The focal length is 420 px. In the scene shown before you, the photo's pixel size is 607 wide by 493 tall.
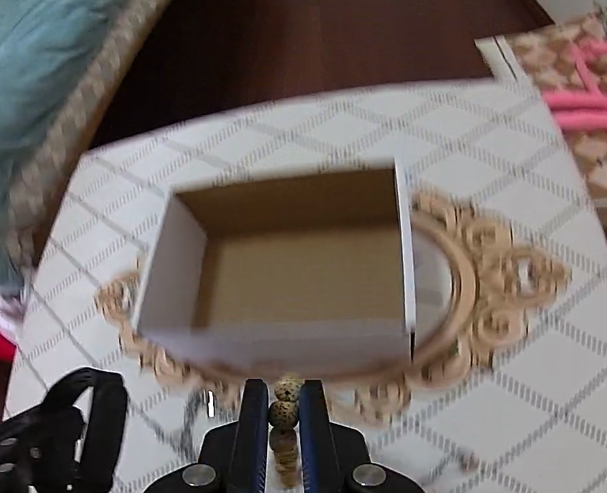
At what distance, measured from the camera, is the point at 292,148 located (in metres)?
0.41

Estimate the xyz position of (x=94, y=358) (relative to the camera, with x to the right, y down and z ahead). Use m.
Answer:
(-0.190, 0.099, 0.342)

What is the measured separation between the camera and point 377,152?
0.38m

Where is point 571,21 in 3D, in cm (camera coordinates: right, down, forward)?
(57.8, -49.7, 67.9)

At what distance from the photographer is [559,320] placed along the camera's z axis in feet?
0.86

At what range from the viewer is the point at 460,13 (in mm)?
1229

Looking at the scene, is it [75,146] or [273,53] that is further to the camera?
[273,53]

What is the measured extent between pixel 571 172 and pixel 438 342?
0.20 meters

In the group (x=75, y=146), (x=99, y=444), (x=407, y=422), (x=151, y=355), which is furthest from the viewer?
(x=75, y=146)

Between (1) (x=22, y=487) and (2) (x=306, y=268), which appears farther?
(2) (x=306, y=268)

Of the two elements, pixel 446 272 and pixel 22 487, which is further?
pixel 446 272

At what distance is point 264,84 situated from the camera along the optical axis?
1.23m

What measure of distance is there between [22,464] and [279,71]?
1.30 meters

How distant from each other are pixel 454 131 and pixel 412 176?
71 millimetres

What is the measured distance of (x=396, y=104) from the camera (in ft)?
1.34

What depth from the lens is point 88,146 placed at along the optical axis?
70.1cm

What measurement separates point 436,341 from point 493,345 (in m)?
0.04

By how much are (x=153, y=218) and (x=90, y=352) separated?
0.487ft

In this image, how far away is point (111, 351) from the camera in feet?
1.12

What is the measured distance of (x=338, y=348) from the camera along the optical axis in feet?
0.85

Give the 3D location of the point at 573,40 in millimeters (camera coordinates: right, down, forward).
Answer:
(550, -432, 656)

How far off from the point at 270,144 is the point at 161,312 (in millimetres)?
209

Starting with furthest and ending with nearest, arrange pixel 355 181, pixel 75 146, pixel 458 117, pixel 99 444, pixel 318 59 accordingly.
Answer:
pixel 318 59, pixel 75 146, pixel 458 117, pixel 355 181, pixel 99 444
